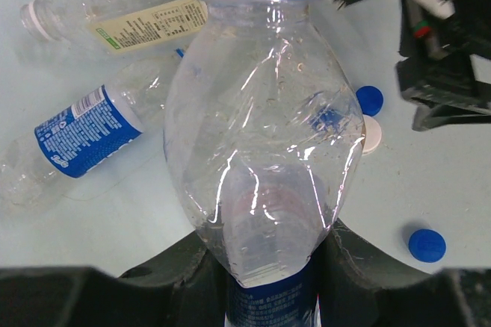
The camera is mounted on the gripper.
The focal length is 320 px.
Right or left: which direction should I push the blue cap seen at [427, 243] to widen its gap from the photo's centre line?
Right.
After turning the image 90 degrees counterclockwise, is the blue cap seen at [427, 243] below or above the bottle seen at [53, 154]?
Above.
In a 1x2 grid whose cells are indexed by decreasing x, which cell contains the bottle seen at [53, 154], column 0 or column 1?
Column 1.
